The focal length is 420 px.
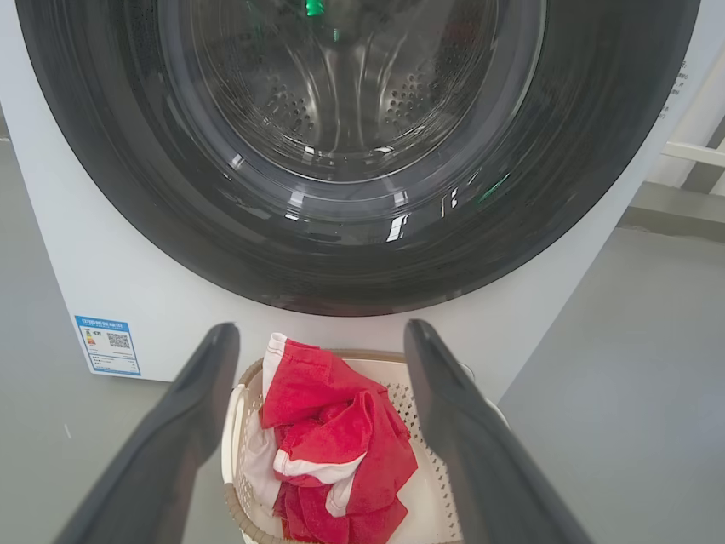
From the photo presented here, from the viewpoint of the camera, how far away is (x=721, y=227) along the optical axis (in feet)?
4.368

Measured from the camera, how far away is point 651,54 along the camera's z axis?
292 mm

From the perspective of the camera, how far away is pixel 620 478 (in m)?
0.612

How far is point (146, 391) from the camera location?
22.06 inches

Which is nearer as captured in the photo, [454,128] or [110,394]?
[454,128]

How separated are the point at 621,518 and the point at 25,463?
762 millimetres

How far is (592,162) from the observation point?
0.341 m

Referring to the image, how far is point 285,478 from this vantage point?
42.6cm

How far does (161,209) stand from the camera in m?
0.357

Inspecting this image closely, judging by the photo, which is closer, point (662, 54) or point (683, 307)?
point (662, 54)

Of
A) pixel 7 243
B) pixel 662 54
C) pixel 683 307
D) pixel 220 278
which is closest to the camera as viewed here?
pixel 662 54

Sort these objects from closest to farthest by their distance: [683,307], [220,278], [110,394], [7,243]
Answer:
[220,278]
[110,394]
[7,243]
[683,307]

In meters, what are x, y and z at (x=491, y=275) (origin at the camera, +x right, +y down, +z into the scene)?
(0.122, 0.004, 0.409)

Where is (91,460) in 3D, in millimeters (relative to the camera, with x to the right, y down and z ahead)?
(-334, 235, 476)

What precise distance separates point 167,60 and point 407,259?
0.890 feet

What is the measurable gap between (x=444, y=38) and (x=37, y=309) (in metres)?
0.718

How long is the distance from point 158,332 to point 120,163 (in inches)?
9.54

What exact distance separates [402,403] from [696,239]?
126.4 cm

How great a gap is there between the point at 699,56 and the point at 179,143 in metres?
0.428

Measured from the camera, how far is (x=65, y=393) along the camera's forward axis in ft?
1.756

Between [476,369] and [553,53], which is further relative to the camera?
[476,369]

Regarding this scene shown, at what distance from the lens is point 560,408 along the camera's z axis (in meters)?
0.694

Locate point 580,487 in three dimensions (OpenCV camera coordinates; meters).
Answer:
(0.296, 0.294, 0.589)
